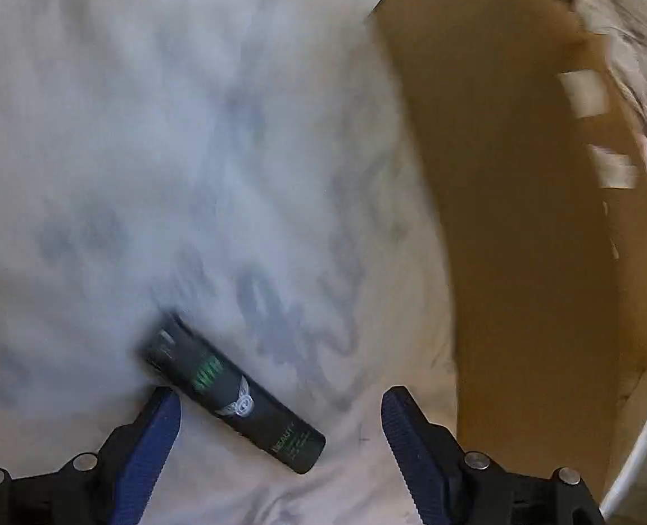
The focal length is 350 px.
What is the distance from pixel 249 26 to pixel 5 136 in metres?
0.134

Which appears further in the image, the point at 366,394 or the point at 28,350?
the point at 366,394

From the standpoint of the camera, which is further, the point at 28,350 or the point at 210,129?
the point at 210,129

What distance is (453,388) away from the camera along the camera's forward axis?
179 millimetres

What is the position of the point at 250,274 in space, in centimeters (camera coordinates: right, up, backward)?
(-2.8, -0.5, -13.2)

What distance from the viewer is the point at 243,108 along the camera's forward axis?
0.143 meters

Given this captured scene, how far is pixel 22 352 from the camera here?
0.084 m

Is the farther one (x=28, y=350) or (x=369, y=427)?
(x=369, y=427)

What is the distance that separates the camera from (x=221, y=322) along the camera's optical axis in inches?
4.90

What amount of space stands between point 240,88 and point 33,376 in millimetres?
149

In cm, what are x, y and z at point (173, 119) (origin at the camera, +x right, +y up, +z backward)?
(-6.2, 6.4, -13.0)

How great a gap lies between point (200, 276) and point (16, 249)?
76mm

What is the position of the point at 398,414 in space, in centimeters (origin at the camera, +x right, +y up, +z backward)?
(2.5, -4.6, -9.8)

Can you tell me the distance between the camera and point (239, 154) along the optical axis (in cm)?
13.8

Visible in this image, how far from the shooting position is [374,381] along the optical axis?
0.152m

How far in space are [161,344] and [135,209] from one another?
0.053m

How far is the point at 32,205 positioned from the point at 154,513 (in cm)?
13.4

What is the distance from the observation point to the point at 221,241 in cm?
12.9

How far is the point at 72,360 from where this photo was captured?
0.095 m

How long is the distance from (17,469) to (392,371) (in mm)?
169

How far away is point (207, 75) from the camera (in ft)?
0.457
